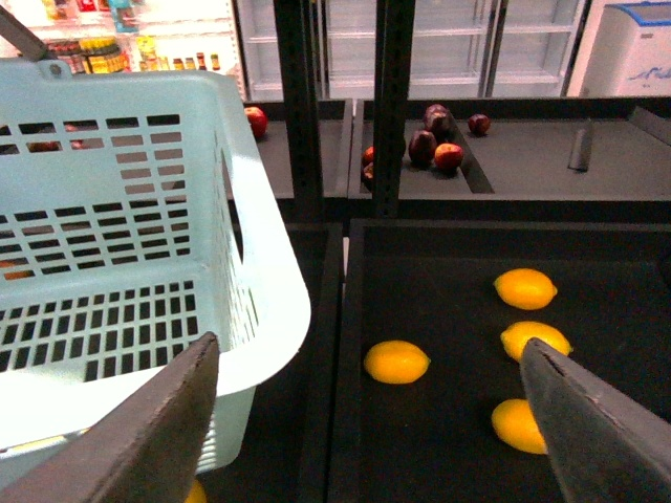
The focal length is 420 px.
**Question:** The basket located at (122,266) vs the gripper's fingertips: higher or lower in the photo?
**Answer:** In the photo, the basket located at (122,266) appears higher than the gripper's fingertips.

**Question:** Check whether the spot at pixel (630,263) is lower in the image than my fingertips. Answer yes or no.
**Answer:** No.

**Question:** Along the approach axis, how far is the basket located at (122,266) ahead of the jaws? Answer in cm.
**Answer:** Around 27.2 cm forward.

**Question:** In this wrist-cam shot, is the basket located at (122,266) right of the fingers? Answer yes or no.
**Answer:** no

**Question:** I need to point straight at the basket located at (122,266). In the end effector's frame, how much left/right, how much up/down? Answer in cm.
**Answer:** Go 21.9 cm left and 14.4 cm down.

